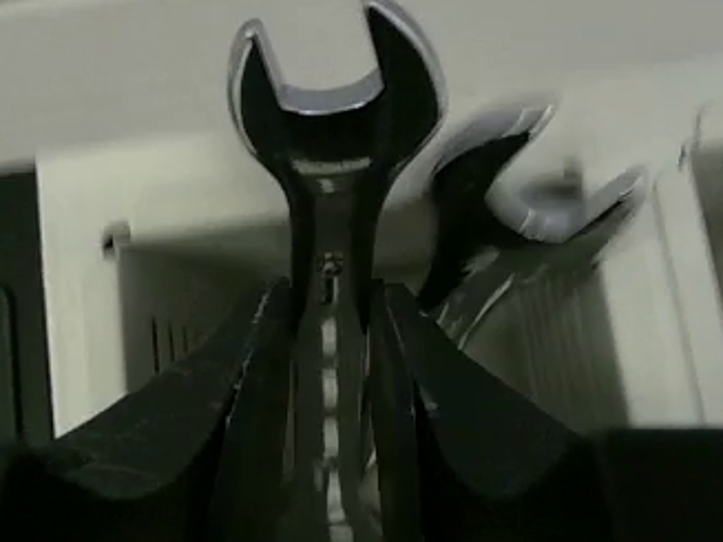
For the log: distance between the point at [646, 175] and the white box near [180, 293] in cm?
7.9 centimeters
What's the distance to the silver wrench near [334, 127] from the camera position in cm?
11.9 centimeters
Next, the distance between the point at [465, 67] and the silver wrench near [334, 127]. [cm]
16.5 centimeters
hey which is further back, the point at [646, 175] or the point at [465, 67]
the point at [465, 67]
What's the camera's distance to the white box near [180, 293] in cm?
15.0 centimeters
